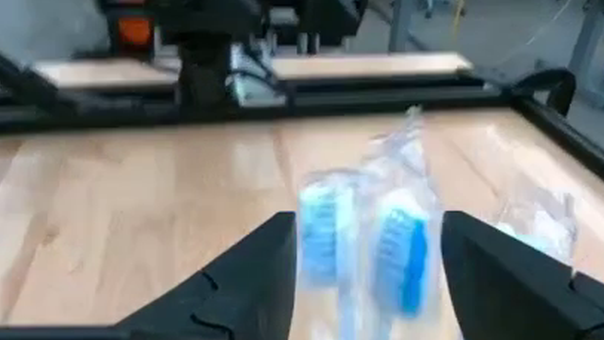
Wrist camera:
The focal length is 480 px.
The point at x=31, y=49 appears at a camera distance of 2.64 m.
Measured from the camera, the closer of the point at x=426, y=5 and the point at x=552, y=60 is the point at x=552, y=60.
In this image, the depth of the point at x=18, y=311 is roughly 0.30 m.
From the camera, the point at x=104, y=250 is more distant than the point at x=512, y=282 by 0.27 m.
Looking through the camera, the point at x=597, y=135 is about 2.26 m away.
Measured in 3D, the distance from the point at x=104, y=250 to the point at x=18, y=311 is 0.06 m.
